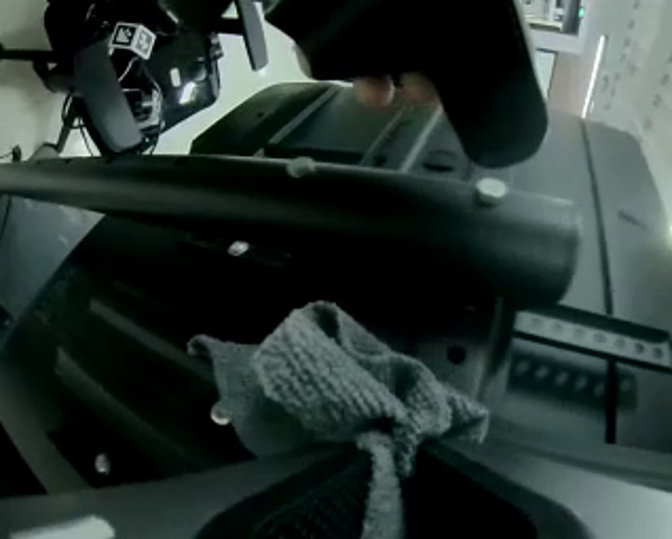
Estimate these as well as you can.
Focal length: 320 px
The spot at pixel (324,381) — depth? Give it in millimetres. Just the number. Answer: 95
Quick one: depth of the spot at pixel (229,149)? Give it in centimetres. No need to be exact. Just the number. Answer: 46
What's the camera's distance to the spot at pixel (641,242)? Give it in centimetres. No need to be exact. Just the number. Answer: 25
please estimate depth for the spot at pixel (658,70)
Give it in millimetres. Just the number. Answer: 1746
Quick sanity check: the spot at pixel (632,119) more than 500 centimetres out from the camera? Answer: No.
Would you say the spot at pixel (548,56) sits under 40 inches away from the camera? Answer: No.
